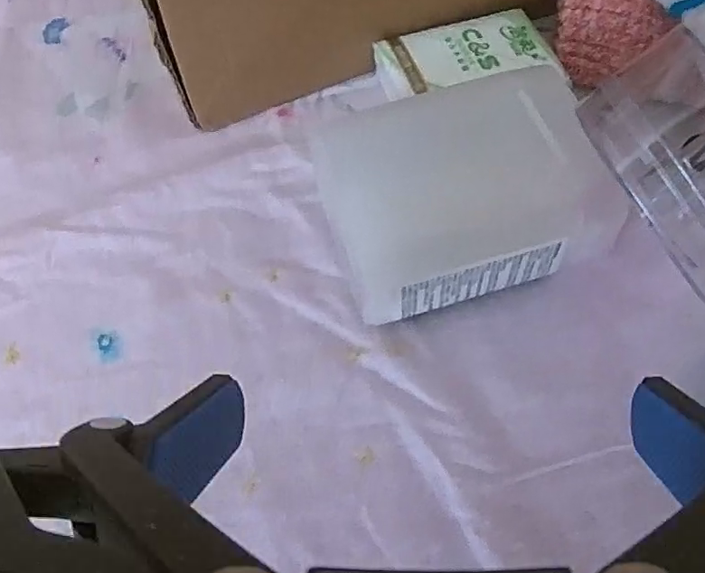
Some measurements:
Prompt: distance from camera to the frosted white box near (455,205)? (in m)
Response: Roughly 0.183 m.

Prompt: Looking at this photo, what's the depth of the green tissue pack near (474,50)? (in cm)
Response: Depth: 23.6 cm.

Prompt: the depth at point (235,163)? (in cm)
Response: Depth: 24.4 cm.

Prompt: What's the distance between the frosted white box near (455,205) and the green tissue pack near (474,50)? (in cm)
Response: roughly 8.5 cm

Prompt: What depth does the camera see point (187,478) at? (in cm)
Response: Somewhere near 11.4 cm.

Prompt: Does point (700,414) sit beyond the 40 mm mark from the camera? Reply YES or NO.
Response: YES.

